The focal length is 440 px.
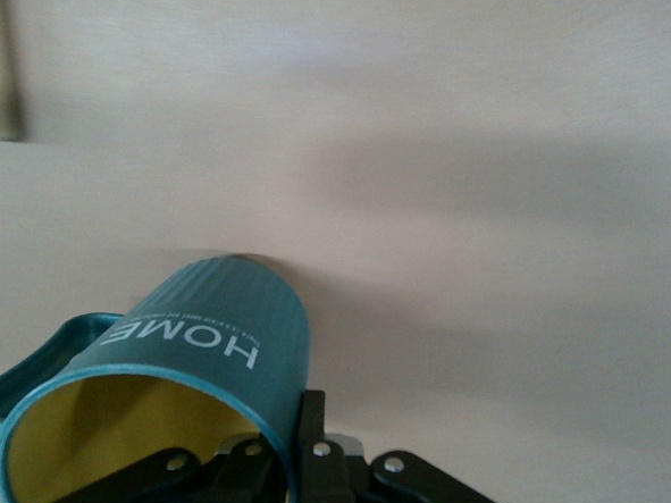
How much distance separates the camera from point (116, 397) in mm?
163

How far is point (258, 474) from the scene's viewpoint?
10.6 centimetres

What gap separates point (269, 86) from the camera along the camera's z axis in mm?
178

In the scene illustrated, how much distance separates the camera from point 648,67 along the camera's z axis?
162mm

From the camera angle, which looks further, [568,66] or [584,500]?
[584,500]

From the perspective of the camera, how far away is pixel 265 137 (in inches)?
7.28

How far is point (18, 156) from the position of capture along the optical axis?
199 millimetres

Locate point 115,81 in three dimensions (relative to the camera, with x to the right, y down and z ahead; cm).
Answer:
(-9.3, -7.2, 18.3)

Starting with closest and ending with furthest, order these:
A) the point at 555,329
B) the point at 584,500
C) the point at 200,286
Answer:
the point at 200,286, the point at 555,329, the point at 584,500

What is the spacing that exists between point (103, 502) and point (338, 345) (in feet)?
0.433

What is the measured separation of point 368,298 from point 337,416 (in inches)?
2.79

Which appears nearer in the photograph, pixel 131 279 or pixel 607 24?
pixel 607 24

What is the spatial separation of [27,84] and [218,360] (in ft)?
0.528

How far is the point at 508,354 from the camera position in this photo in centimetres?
20.8

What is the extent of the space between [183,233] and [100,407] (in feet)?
0.269

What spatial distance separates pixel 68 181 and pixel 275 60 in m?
0.111

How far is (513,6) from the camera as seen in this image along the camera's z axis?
160 millimetres

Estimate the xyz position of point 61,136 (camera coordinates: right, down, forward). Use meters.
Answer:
(-0.122, -0.051, 0.193)

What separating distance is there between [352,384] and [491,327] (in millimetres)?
73

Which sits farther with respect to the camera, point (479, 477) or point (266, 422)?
point (479, 477)

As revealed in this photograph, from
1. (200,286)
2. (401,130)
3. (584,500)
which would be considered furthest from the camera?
(584,500)

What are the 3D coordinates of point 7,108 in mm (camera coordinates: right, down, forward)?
(-140, -61, 184)

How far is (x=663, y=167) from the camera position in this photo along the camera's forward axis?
0.568 feet
